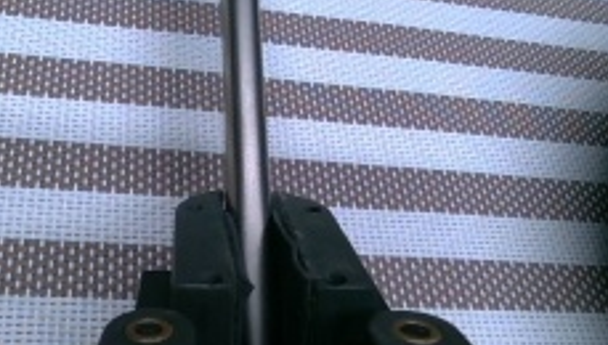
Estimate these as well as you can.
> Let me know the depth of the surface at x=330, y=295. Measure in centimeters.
It's roughly 7.7 cm from the lens.
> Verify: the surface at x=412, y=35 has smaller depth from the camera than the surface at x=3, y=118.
Nope
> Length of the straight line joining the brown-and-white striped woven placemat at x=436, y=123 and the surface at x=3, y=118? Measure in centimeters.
approx 10.3 cm
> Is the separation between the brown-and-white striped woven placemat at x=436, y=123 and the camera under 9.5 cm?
Nope
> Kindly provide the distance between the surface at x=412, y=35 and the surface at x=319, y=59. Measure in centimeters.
Approximately 3.0 cm.
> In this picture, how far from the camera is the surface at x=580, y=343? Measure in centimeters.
13.3 cm.
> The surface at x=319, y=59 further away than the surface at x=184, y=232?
Yep
